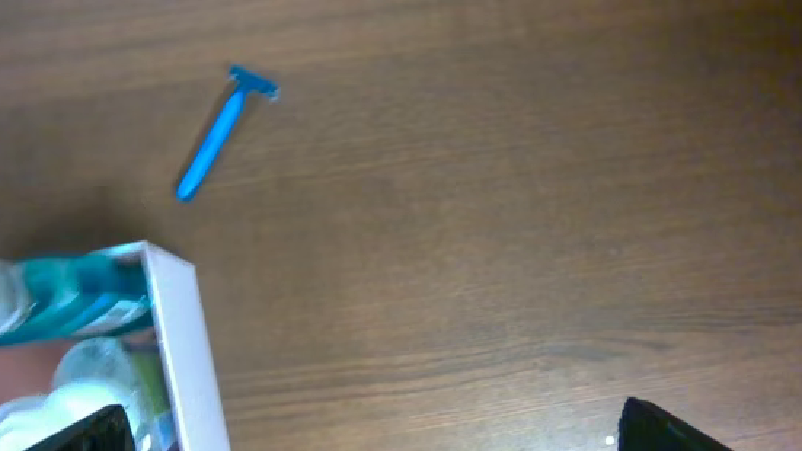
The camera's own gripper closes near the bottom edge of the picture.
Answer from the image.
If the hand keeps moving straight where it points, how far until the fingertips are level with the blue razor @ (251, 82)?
It's 32.2 cm.

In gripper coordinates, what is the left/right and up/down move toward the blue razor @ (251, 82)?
Go 8.7 cm left and 4.6 cm up.

